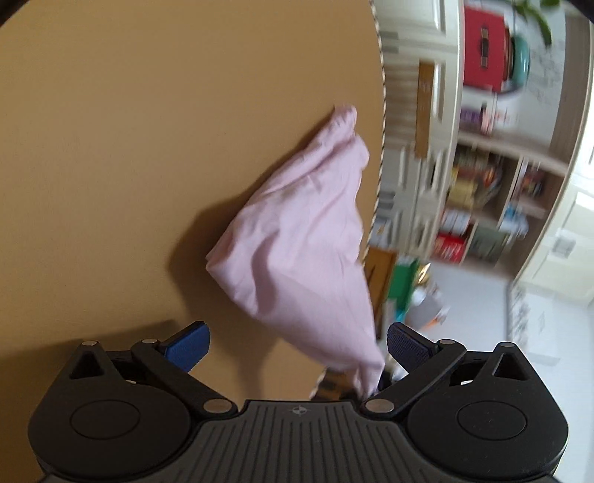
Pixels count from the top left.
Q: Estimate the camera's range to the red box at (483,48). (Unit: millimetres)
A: 742 mm
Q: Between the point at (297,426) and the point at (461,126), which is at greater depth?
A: the point at (461,126)
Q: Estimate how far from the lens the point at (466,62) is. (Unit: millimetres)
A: 830 mm
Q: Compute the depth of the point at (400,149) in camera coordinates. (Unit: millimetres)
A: 1160 mm
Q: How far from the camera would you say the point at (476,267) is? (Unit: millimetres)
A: 1572 mm
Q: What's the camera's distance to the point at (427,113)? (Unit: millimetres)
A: 977 mm
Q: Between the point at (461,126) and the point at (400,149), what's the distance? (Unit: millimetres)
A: 352 mm
